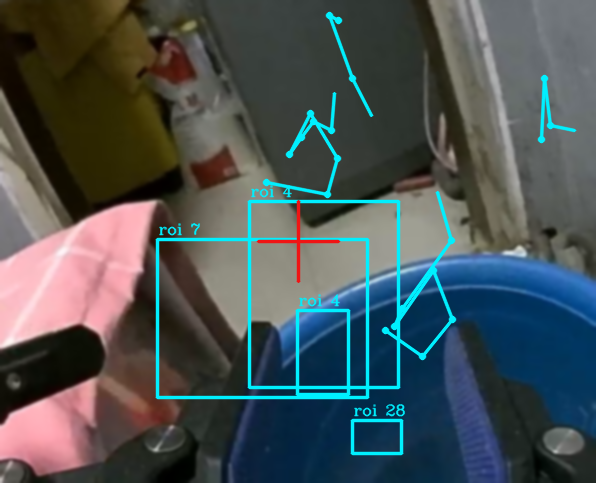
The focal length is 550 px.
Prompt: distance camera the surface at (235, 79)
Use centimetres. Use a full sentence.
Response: The camera is separated from the surface at (235, 79) by 107.8 centimeters.

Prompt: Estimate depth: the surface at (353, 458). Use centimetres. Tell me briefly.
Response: The surface at (353, 458) is at a depth of 40.5 centimeters.

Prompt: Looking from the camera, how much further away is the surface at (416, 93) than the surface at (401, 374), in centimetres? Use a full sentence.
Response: Along the optical axis, the surface at (416, 93) is offset behind the surface at (401, 374) by 76.7 centimeters.

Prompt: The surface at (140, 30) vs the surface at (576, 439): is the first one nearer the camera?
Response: nope

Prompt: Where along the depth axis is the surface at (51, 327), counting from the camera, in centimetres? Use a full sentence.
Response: The distance from the camera to the surface at (51, 327) comes out to 30.0 centimeters.

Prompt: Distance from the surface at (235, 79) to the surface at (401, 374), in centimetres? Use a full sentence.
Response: The Euclidean distance from the surface at (401, 374) to the surface at (235, 79) measures 83.8 centimeters.

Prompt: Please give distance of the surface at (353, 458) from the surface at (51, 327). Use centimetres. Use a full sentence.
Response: Measured in 3D, the distance from the surface at (353, 458) to the surface at (51, 327) is 24.6 centimeters.

